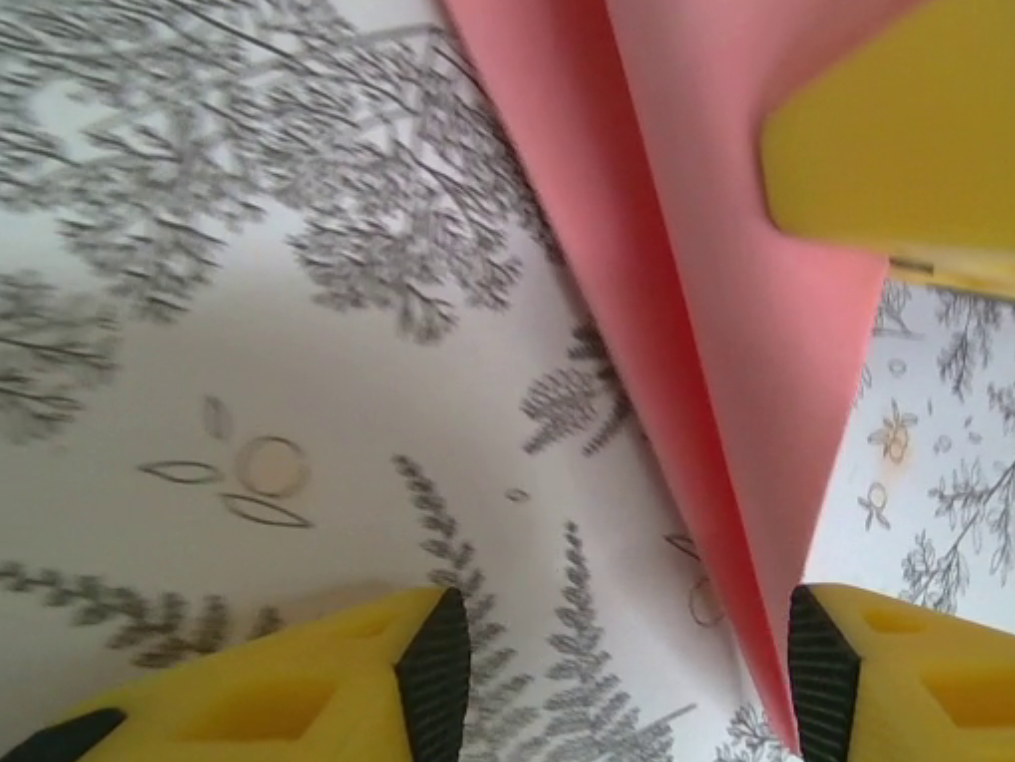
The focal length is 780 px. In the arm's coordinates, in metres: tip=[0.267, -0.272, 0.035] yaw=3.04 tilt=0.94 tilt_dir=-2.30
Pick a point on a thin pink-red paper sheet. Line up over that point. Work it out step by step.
Thin pink-red paper sheet: pixel (639, 2)
Going straight down, the gripper lands at: (535, 608)
Error right in the image ≈ -0.008 m (measured in the arm's xy plane; from this camera angle, the point appears right of the landing spot)
Error up in the image ≈ 0.074 m
Image right, in the arm's axes = (cos(yaw), sin(yaw)) = (cos(3.04), sin(3.04)) = (-0.995, 0.101)
Image up, in the arm's axes = (-sin(yaw), cos(yaw)) = (-0.101, -0.995)
Move = error right × image right + error up × image up = -0.008 × (-0.995, 0.101) + 0.074 × (-0.101, -0.995) = (0.000, -0.074) m
New position = tip + move = (0.267, -0.272) + (0.000, -0.074) = (0.267, -0.346) m
Length of the move = √(0.000² + (-0.074)²) = 0.074 m
Lined up to begin with (within 0.02 m)? 0.074 ≥ 0.02, so no
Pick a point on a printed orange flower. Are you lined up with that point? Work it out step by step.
Printed orange flower: pixel (892, 437)
Going straight down, the gripper lands at: (535, 608)
Error right in the image ≈ 0.090 m
Error up in the image ≈ 0.030 m
Image right, in the arm's axes = (cos(yaw), sin(yaw)) = (cos(3.04), sin(3.04)) = (-0.995, 0.101)
Image up, in the arm's axes = (-sin(yaw), cos(yaw)) = (-0.101, -0.995)
Move = error right × image right + error up × image up = 0.090 × (-0.995, 0.101) + 0.030 × (-0.101, -0.995) = (-0.093, -0.021) m
New position = tip + move = (0.267, -0.272) + (-0.093, -0.021) = (0.174, -0.293) m
Length of the move = √((-0.093)² + (-0.021)²) = 0.095 m
Lined up (within 0.02 m)? 0.095 ≥ 0.02, so no
